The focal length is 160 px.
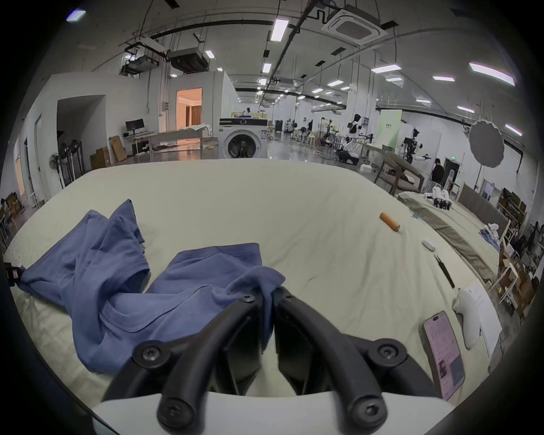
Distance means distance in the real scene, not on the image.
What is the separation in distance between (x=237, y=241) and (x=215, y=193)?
228 mm

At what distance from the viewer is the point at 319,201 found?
462mm

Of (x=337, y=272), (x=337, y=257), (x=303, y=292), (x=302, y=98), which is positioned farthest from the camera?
(x=302, y=98)

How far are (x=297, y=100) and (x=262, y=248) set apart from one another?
326.95 inches

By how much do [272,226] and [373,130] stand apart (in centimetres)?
777.5

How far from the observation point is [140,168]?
69.1cm

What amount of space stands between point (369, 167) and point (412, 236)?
425.1 centimetres

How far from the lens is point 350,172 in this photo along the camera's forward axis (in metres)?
0.884

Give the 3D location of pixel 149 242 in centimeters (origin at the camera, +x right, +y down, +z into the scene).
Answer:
(-24.1, 4.8, 25.5)

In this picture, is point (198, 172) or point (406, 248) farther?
point (198, 172)

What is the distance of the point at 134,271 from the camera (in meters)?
0.164

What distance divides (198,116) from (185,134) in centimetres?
556.9

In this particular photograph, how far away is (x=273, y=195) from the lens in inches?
18.34

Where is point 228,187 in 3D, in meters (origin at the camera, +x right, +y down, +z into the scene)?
(-0.141, -0.098, 0.497)

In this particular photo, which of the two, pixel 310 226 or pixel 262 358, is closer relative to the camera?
pixel 262 358

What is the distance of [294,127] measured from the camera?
6724mm

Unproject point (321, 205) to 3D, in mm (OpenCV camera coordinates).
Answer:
(138, -35, 441)

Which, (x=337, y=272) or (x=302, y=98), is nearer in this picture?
(x=337, y=272)

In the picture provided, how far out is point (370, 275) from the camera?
23.6 cm

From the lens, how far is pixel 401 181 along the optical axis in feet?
5.348

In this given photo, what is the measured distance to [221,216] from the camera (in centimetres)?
35.4

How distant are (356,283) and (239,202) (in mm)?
326

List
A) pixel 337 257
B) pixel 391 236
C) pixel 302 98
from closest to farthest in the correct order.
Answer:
pixel 337 257 < pixel 391 236 < pixel 302 98
